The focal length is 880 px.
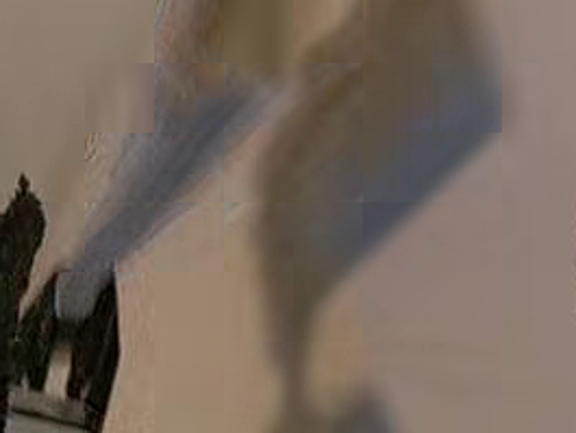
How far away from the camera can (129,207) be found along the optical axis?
31.4cm

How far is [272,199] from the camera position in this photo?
1.466 ft

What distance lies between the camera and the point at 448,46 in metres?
0.31

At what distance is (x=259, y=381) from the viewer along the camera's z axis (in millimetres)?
423

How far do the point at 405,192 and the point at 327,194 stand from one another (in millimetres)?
68

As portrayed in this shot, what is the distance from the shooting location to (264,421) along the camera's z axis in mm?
410

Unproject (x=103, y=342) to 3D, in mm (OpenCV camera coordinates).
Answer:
(-68, 46, 322)

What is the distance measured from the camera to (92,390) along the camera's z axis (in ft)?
1.03

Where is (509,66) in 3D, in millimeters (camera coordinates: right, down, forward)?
(67, -46, 274)

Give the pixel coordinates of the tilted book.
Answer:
(164, 144)

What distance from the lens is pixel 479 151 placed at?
0.28m

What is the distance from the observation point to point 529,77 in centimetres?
26.5
